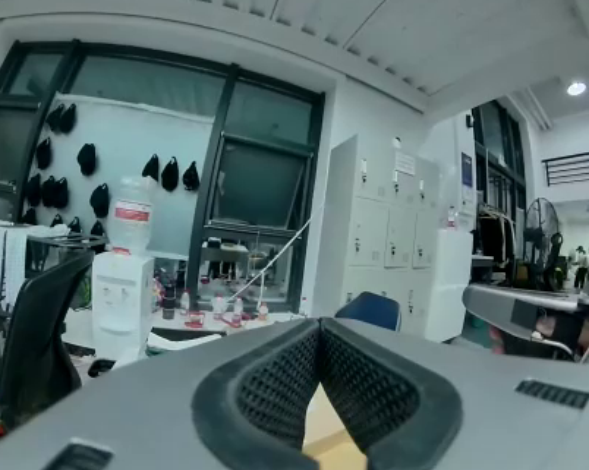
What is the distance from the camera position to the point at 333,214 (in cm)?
205.6

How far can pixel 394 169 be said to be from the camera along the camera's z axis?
6.281 ft

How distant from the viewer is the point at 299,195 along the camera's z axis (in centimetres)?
275.1

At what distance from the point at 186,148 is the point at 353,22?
2385 mm

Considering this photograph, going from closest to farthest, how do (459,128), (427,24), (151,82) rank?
1. (427,24)
2. (151,82)
3. (459,128)

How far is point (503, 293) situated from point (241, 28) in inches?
120.48

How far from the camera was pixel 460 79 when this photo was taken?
85.89 inches

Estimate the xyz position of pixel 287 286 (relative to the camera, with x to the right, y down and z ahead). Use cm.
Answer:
(-9.0, 66.7, 286.4)

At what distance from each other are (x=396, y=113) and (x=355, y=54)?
3.364ft

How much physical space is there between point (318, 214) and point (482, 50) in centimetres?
291.2

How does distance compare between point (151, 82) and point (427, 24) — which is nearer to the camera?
point (427, 24)

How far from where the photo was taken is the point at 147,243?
1.62 m

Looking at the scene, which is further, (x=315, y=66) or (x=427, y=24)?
(x=315, y=66)

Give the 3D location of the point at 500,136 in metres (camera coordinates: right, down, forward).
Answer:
(5.936, -2.770, 4.429)

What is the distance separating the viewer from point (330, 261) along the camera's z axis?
200.5 centimetres

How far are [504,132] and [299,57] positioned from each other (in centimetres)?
685.7

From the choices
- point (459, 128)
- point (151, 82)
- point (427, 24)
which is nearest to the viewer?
point (427, 24)

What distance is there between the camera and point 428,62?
6.798 feet

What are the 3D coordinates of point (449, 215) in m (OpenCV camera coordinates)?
(1.850, -0.201, 2.275)

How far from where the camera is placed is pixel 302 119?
2809mm

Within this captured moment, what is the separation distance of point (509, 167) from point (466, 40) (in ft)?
17.44

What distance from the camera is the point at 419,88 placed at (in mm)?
2647

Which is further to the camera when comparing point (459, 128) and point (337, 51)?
point (459, 128)
